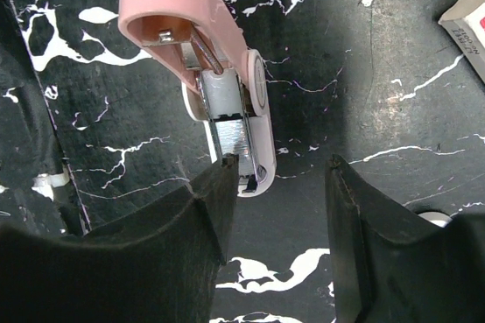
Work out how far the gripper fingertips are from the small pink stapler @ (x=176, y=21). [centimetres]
My estimate: 7.2 centimetres.
